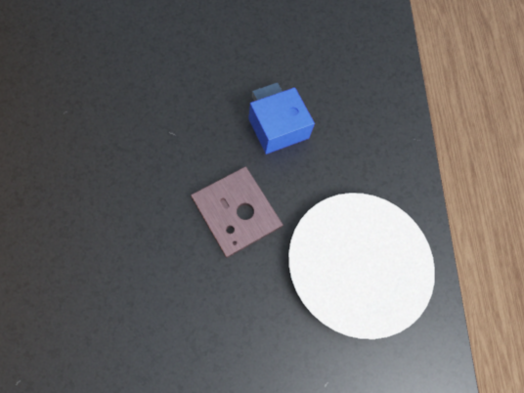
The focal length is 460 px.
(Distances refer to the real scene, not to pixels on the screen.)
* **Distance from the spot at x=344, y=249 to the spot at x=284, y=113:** 8.6in
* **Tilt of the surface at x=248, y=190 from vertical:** 90 degrees
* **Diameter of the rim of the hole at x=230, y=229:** 0.5in
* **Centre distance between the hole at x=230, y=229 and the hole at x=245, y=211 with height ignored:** 1.4in
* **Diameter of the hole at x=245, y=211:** 1.0in
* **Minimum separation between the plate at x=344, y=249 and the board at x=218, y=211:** 0.8in
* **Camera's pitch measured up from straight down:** 21 degrees
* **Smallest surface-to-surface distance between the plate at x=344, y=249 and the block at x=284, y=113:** 4.2in
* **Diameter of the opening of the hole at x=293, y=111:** 0.6in
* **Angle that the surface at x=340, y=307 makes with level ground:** 21 degrees
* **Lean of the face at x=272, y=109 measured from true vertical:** 90 degrees
